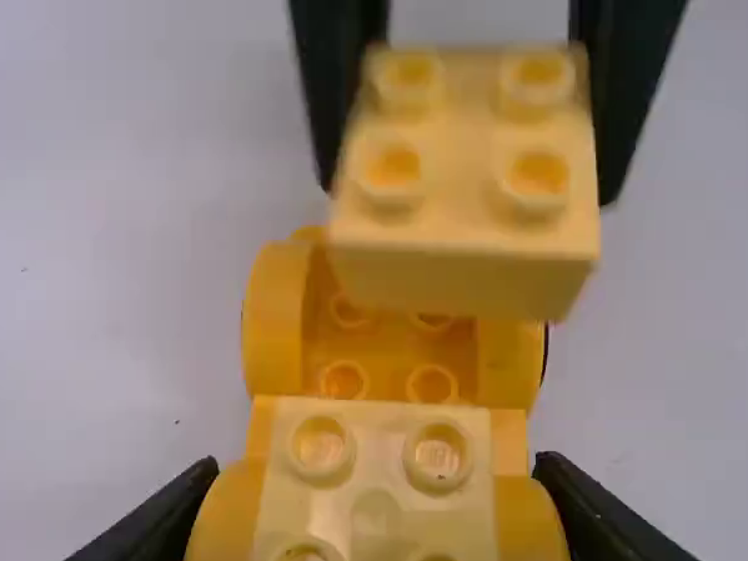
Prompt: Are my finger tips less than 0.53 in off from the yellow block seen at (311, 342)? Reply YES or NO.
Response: NO

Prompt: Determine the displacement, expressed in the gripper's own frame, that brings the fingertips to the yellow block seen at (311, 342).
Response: left by 0.5 in; up by 0.9 in; forward by 0.5 in

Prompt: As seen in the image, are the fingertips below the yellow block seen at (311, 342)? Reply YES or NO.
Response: YES

